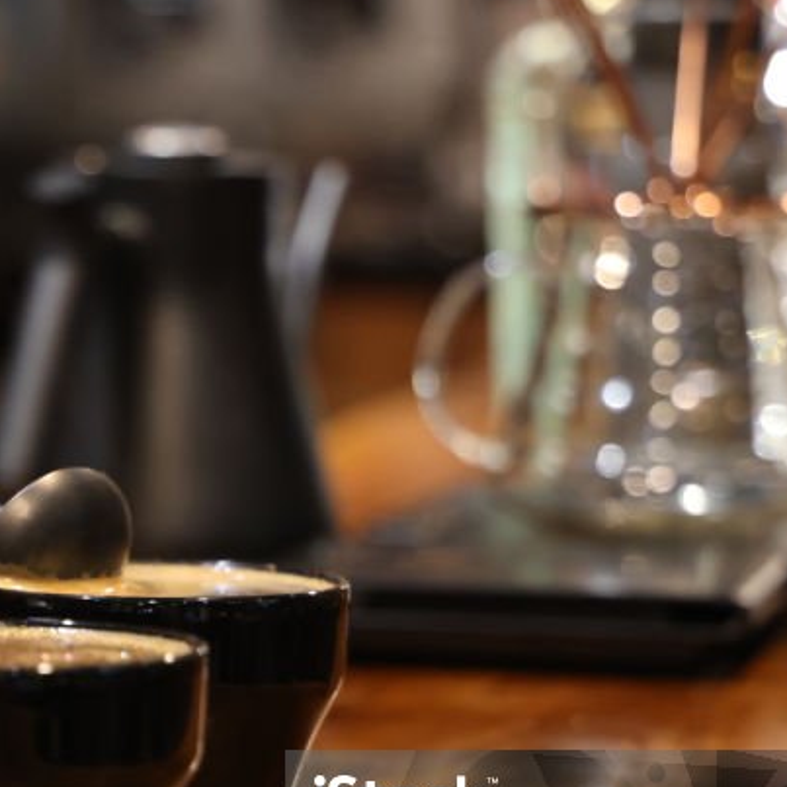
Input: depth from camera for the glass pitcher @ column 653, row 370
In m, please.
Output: 1.32
